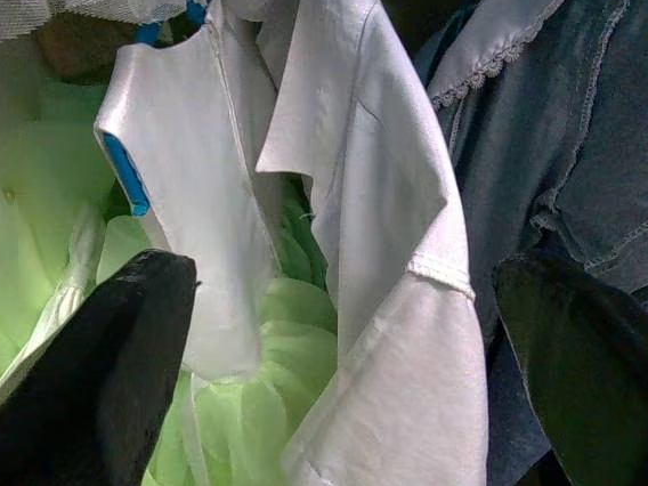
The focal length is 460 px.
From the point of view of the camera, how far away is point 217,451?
1.150 feet

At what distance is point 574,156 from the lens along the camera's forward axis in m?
0.254

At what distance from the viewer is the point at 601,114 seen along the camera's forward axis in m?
0.239

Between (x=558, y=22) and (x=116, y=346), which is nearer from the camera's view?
(x=116, y=346)

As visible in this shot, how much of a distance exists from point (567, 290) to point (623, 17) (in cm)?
21.5

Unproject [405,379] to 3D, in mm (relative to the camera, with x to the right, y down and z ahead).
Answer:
(34, 57, 194)

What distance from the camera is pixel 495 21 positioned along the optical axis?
27.6 cm

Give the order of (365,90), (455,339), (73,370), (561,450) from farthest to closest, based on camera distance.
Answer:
(365,90), (455,339), (561,450), (73,370)

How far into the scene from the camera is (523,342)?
9.4cm

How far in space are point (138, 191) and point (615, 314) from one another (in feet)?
0.665

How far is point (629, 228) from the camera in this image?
21.4 centimetres

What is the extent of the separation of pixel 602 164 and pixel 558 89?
52mm

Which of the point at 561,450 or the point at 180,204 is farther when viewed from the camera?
the point at 180,204

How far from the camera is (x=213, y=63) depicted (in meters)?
0.318

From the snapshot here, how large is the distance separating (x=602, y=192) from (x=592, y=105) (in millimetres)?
47

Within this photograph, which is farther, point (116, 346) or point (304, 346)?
point (304, 346)

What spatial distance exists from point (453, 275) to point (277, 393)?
229 millimetres

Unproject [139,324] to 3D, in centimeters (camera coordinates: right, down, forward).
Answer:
(-2.9, 1.3, 7.2)

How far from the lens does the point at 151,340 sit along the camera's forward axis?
0.254 ft

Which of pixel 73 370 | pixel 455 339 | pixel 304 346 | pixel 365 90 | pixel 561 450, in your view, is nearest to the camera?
pixel 73 370

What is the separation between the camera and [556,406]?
0.272 ft

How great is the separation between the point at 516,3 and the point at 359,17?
91 mm

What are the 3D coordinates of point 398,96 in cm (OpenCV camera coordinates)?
(3.9, -7.7, 24.2)
